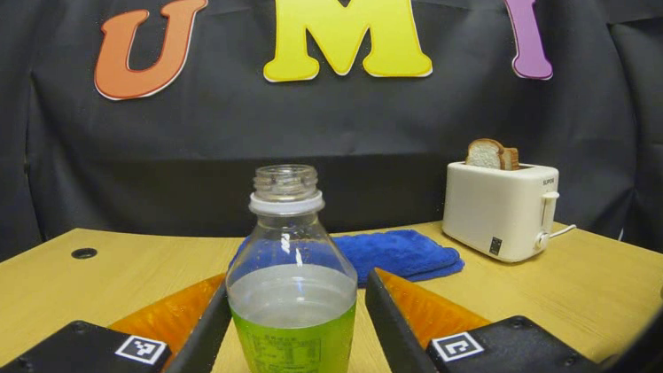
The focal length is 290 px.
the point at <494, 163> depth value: 40.6 centimetres
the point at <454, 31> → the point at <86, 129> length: 82.9 centimetres
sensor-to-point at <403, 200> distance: 52.5 centimetres
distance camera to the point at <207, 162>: 46.0 centimetres
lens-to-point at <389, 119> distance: 48.6 centimetres
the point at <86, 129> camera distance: 42.7 centimetres
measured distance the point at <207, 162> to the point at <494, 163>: 48.4 centimetres
